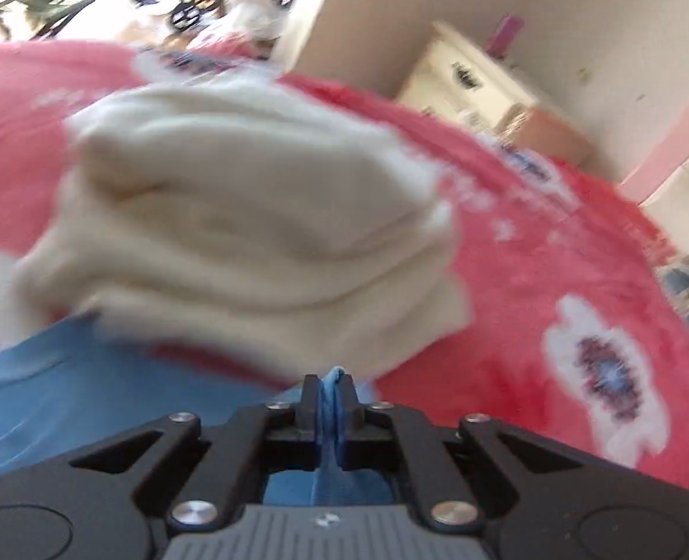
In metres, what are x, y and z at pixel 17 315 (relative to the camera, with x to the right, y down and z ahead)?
(-0.193, 0.020, 0.208)

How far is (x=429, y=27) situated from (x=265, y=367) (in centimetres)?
148.3

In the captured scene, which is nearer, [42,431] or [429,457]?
[429,457]

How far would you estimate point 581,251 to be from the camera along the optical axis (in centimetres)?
63.4

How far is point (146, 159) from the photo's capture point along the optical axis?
24.5cm

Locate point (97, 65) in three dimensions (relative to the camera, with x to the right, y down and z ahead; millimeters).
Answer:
(-270, -240, 389)

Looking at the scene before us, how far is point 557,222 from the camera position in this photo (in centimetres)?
65.6

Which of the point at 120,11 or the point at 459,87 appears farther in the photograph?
the point at 120,11

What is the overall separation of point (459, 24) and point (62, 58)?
54.66 inches

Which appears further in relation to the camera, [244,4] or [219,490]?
[244,4]

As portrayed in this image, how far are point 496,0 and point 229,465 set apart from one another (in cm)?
171.3

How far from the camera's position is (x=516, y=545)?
0.050 meters

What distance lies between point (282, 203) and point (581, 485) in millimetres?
244

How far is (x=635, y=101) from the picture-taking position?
41.86 inches

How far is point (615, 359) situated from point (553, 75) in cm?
124.0

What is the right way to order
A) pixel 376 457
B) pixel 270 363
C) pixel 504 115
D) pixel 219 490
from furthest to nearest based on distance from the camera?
1. pixel 504 115
2. pixel 270 363
3. pixel 376 457
4. pixel 219 490

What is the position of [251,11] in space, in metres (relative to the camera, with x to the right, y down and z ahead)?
(-0.340, -1.021, 1.419)

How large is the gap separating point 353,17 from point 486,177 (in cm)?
100.3

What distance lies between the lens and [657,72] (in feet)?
3.217

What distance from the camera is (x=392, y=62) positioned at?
1.443 m

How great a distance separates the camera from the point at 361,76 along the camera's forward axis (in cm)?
147.3

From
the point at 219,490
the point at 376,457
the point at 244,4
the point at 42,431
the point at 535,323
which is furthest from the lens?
the point at 244,4

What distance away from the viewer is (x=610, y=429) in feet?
1.272
